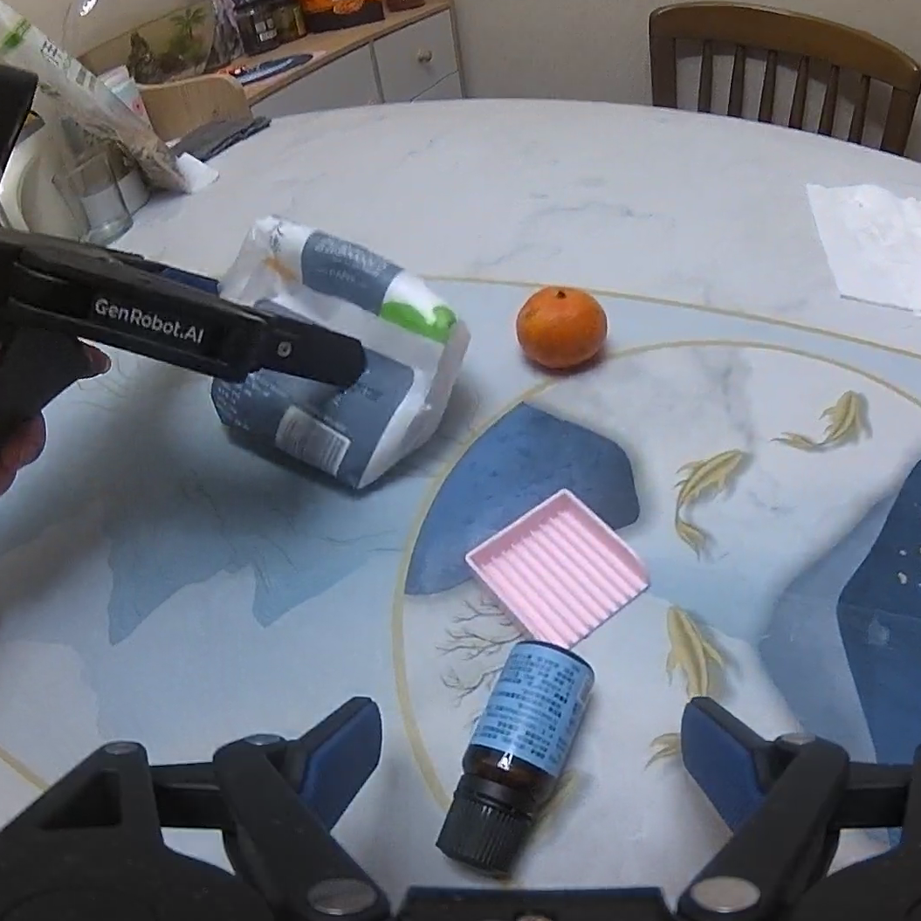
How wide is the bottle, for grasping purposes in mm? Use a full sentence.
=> To grasp the bottle, the gripper must open about 25 millimeters.
